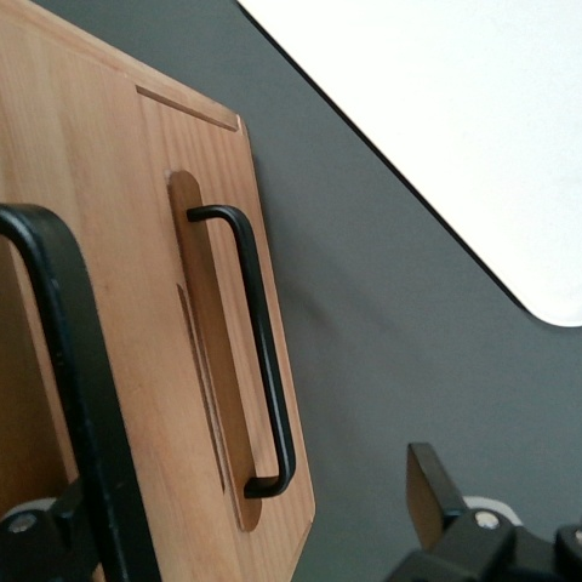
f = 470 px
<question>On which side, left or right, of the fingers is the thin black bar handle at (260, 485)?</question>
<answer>Left, as far as I can tell.</answer>
